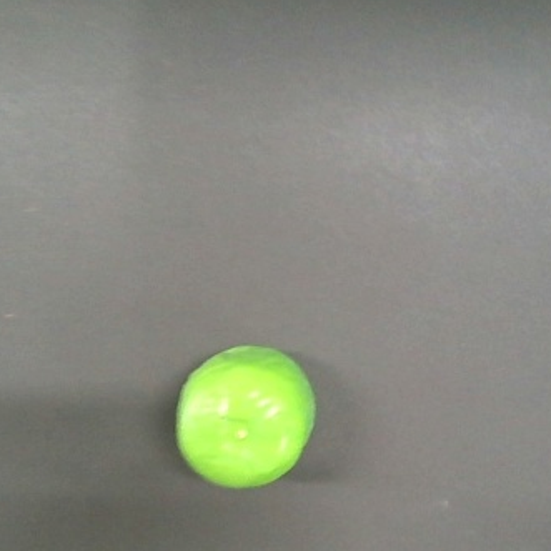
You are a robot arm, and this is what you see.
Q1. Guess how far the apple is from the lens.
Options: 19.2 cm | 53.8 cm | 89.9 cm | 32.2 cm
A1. 32.2 cm

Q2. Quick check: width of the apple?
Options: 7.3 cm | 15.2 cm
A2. 7.3 cm

